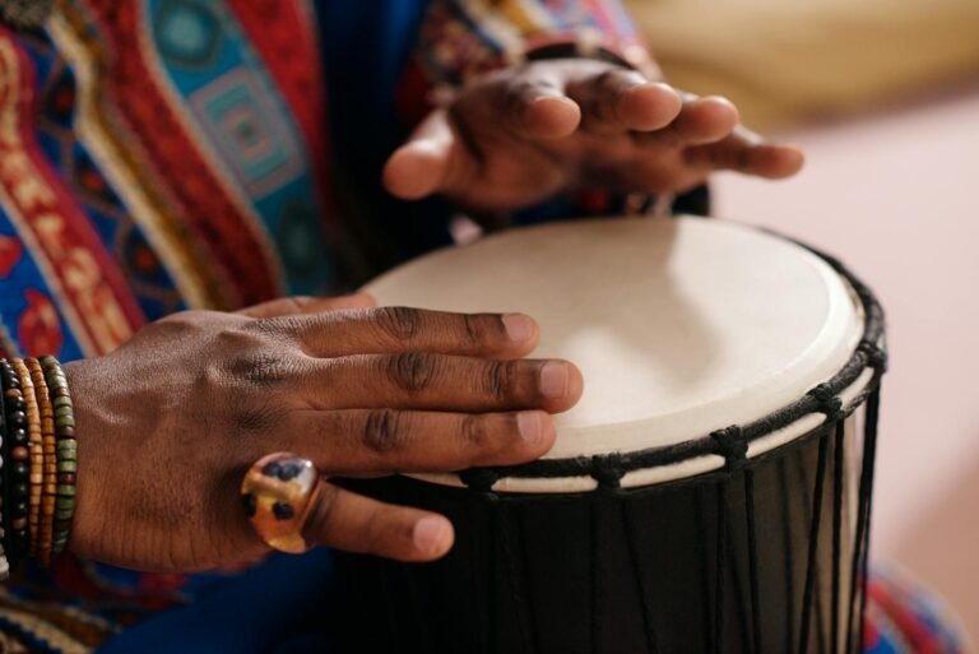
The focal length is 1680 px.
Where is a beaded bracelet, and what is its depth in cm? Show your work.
Position in the image: (47, 463)
Opposite edges: (35, 358), (47, 562)
Apparent size = √((47 - 35)² + (562 - 358)²) = 204 px
True size ≈ 7.0 cm
Distance from the camera = focal length · true size / apparent size = 1680 · 7.0 / 204 = 57.6 cm
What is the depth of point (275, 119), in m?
0.790
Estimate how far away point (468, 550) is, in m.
0.604
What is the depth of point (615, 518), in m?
0.583
